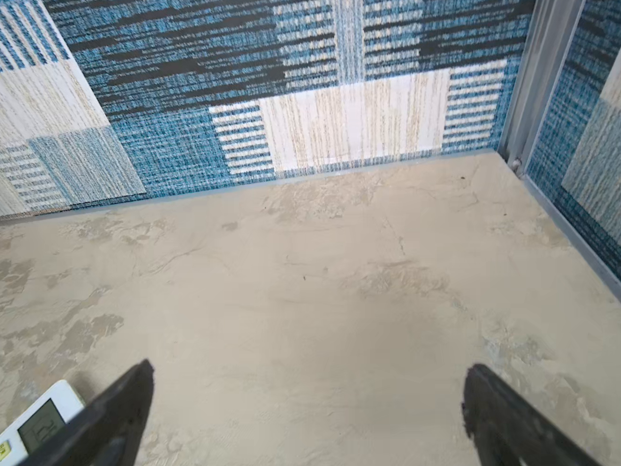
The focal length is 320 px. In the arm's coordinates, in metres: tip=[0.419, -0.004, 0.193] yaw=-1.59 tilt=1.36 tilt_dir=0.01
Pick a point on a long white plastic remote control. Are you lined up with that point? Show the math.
Long white plastic remote control: at (55, 408)
Where the gripper would land if lowered vertically: below the image
Offset right in the image ≈ -0.237 m
Offset up in the image ≈ 0.066 m
Image right, in the arm's axes = (cos(yaw), sin(yaw)) = (cos(-1.59), sin(-1.59)) = (-0.019, -1.000)
Image up, in the arm's axes = (-sin(yaw), cos(yaw)) = (1.000, -0.019)
Move = offset right × image right + offset up × image up = -0.237 × (-0.019, -1.000) + 0.066 × (1.000, -0.019) = (0.071, 0.236) m
Target = tip + move = (0.419, -0.004) + (0.071, 0.236) = (0.490, 0.232) m
Distance to move = √(0.071² + 0.236²) = 0.246 m
Lined up (within 0.02 m)? 0.246 ≥ 0.02, so no
